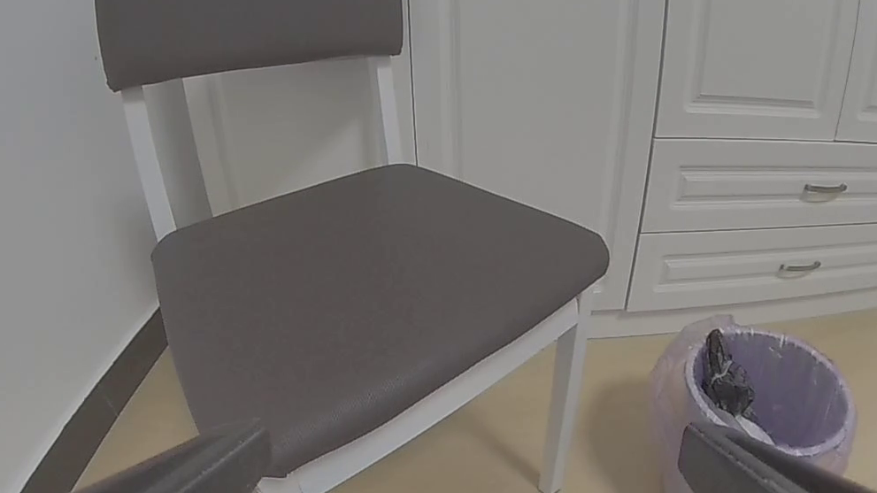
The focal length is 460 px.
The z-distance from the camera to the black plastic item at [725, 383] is 53 centimetres.
